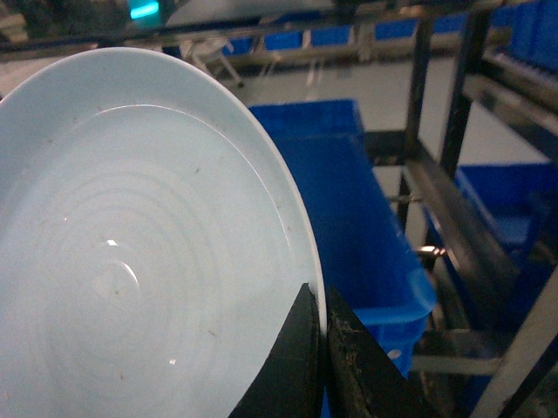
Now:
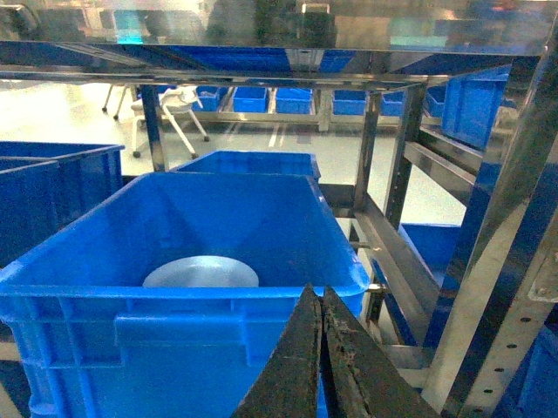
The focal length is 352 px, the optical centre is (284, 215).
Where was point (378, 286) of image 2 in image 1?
[433, 248]
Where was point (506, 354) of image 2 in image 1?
out of view
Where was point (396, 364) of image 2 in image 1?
[461, 352]
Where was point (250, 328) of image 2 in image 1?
hidden
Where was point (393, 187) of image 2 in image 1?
[450, 128]
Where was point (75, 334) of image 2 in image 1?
hidden
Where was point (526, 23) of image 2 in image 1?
out of view
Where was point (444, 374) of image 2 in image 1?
[519, 363]
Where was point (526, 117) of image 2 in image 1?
out of view
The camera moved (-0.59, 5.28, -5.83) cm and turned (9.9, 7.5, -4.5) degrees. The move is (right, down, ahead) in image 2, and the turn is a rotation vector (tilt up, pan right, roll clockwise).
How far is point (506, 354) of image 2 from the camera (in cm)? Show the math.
Same point in image 1: out of view, so can't triangulate
Estimated depth ≈ 48.1 cm
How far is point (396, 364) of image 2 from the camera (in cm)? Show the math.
Same point in image 1: (461, 352)
Lens distortion: small
Corrected for the turn = (461, 352) rotated by (-9.9, -7.5, 4.5) degrees = (405, 430)
Shift in y = 430 - 364 = 66 px
Pixels from centre = 430 - 215 = 215 px
Depth = (focal length × move down - pixels from centre × move ahead) / shift = (352 × 5.28 - 215 × (-5.83)) / 66 = (1858.56 - (-1253.45)) / 66 = 3112.01 / 66 = 47.2 cm
